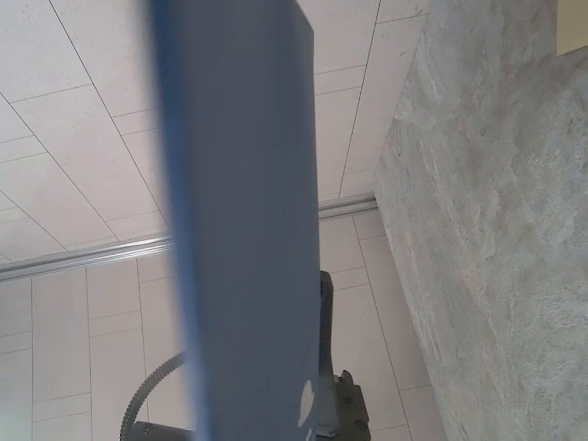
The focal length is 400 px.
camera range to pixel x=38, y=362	79 centimetres
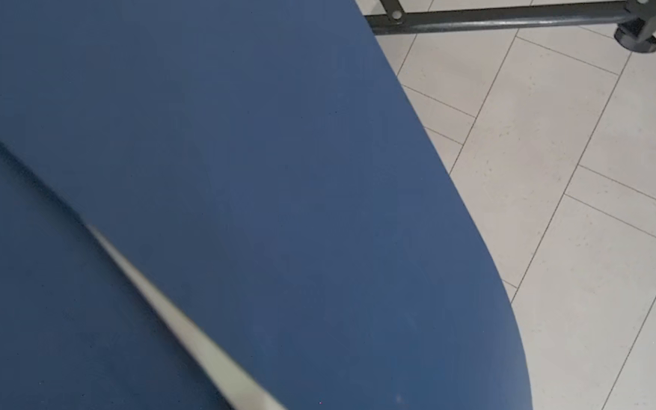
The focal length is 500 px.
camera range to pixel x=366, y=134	15 centimetres
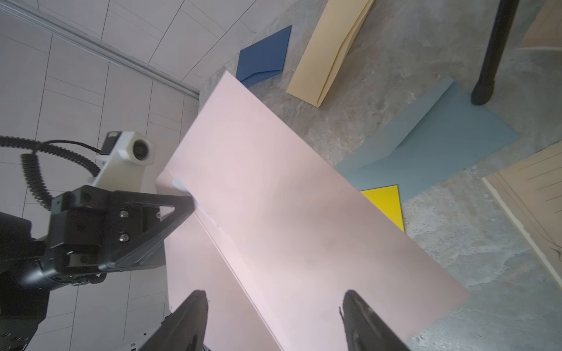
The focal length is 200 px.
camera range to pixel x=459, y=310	24 centimetres
